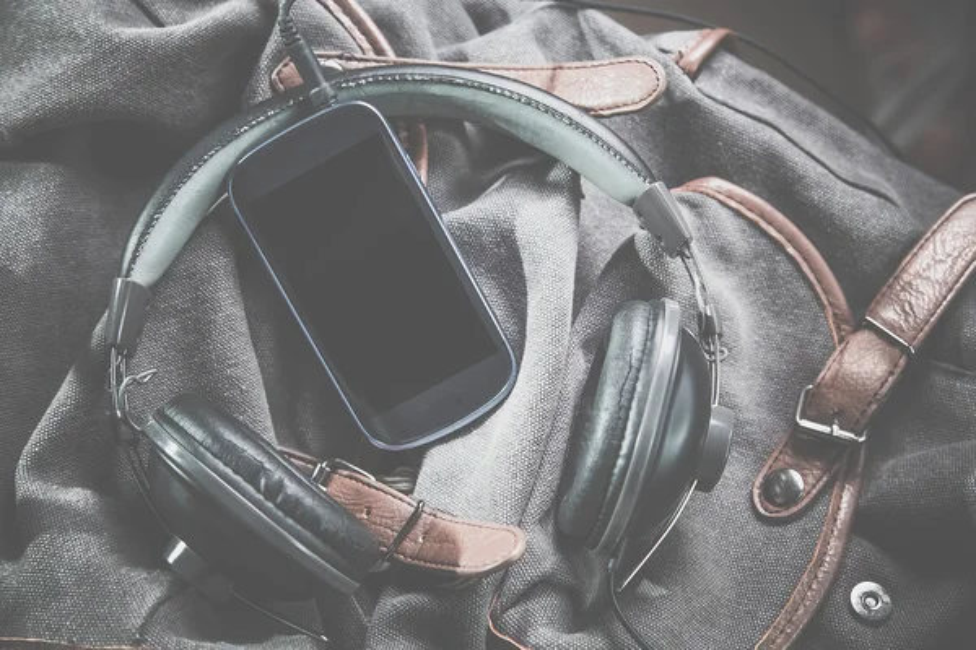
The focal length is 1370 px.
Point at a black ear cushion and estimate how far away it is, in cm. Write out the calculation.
Position in the image: (609, 421)
Opposite edges: (576, 538), (641, 301)
Apparent size = √((641 - 576)² + (538 - 301)²) = 246 px
Real size ≈ 8.0 cm
Depth = focal length · real size / apparent size = 1370 · 8.0 / 246 = 44.6 cm
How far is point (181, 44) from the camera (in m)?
0.506
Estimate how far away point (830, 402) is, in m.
0.508
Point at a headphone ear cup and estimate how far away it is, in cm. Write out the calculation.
Position in the image: (641, 429)
Opposite edges: (602, 550), (677, 306)
Apparent size = √((677 - 602)² + (550 - 306)²) = 255 px
Real size ≈ 8.3 cm
Depth = focal length · real size / apparent size = 1370 · 8.3 / 255 = 44.6 cm
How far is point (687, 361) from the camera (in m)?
0.456
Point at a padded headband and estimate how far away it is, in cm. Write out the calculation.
Position in the image: (399, 99)
Opposite edges: (160, 187), (609, 129)
Apparent size = √((609 - 160)² + (187 - 129)²) = 453 px
Real size ≈ 16.5 cm
Depth = focal length · real size / apparent size = 1370 · 16.5 / 453 = 49.9 cm
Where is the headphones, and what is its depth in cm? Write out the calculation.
Position in the image: (316, 499)
Opposite edges: (126, 436), (711, 309)
Apparent size = √((711 - 126)² + (436 - 309)²) = 599 px
Real size ≈ 19.6 cm
Depth = focal length · real size / apparent size = 1370 · 19.6 / 599 = 44.8 cm
